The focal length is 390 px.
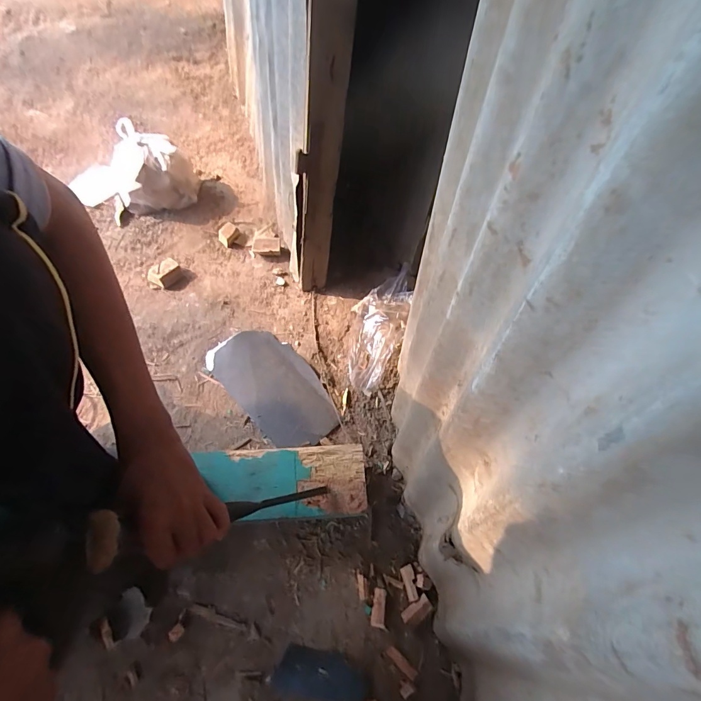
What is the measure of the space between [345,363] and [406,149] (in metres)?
0.390

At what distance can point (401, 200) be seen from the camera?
76.4 centimetres

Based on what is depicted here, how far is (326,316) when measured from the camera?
0.743m

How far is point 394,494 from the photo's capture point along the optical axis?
1.958 feet

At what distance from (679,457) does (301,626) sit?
1.673ft

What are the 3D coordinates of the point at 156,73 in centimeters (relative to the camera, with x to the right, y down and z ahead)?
(-56.3, -80.2, 112.9)

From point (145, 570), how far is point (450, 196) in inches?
23.10

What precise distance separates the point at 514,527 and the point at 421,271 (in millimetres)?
318

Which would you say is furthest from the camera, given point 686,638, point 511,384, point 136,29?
point 136,29

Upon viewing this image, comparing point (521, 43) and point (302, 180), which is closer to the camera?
point (521, 43)

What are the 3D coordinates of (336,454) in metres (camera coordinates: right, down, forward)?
(-0.019, 0.148, 0.555)

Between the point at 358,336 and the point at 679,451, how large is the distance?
23.76 inches

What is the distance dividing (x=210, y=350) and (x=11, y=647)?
47.5cm

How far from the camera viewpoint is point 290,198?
676 mm

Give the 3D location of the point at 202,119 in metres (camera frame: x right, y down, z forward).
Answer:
(-0.386, -0.605, 1.019)

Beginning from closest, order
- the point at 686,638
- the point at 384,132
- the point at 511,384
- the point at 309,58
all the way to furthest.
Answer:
the point at 686,638
the point at 511,384
the point at 309,58
the point at 384,132

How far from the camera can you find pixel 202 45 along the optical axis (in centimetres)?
119.1

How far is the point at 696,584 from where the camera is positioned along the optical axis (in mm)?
149

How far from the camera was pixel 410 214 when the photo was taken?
0.770 m

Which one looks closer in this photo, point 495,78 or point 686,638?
point 686,638

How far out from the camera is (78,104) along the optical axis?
40.29 inches

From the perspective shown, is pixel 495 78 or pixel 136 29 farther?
pixel 136 29

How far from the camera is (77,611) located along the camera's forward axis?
1.584ft
